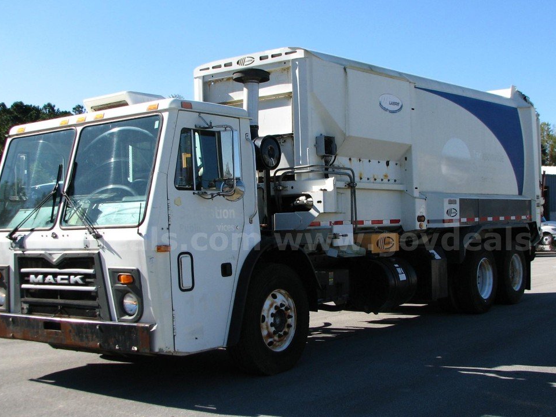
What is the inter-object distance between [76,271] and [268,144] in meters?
2.53

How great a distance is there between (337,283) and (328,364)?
115 cm

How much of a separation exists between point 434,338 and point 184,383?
3.76 meters

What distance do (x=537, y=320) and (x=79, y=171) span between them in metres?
7.25

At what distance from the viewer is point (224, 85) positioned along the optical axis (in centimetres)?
841

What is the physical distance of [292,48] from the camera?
764cm

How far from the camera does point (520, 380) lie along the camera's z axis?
6.16 meters

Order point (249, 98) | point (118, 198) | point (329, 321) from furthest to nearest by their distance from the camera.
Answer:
point (329, 321) > point (249, 98) > point (118, 198)

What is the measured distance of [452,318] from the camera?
10276 millimetres

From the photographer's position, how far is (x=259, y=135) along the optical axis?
804 cm

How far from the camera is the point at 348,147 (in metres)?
8.15

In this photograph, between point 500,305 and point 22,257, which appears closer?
point 22,257

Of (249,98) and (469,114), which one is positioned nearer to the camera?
(249,98)

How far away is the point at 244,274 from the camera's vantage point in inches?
240

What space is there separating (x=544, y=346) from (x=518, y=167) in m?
5.10

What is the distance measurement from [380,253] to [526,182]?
499cm

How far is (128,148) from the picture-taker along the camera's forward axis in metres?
5.78

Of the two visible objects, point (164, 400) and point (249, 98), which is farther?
point (249, 98)

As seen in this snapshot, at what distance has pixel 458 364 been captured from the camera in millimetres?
6917

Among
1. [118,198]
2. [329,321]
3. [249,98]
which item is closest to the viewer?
[118,198]

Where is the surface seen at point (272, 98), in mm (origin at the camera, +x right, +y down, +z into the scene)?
(-69, -1396, 7893)

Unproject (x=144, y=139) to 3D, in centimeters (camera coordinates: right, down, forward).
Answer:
(-121, -62, 570)

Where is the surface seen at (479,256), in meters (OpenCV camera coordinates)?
(3.47, 0.82, 10.67)
